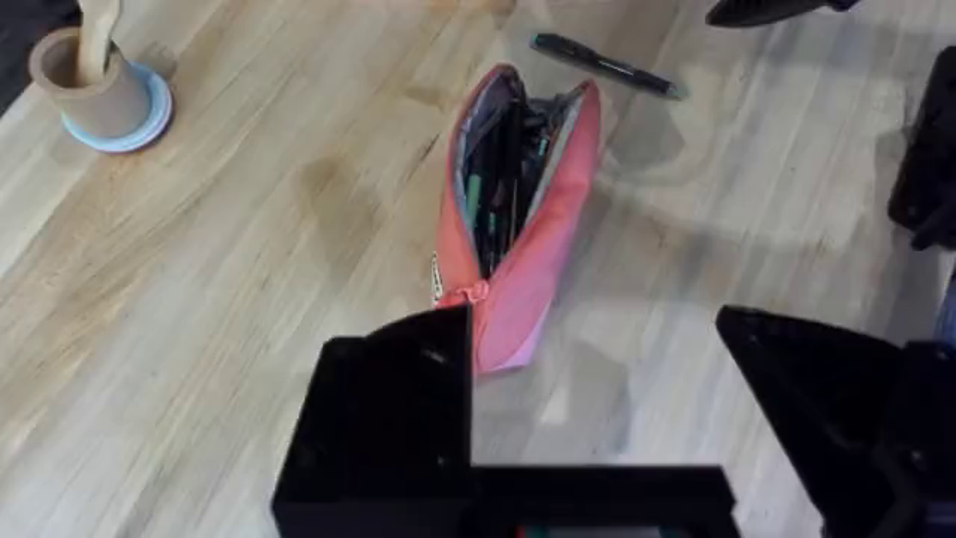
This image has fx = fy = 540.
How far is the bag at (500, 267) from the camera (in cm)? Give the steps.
Physical size ≈ 22.4 cm
Edges: (480, 372), (533, 99)
Size in pixels = √((533 − 480)² + (372 − 99)²) = 278 px
Depth = focal length × physical size / size in pixels = 540 × 22.4 / 278 = 43.5 cm
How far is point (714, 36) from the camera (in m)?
0.51
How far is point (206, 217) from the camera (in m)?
0.43
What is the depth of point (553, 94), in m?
0.48
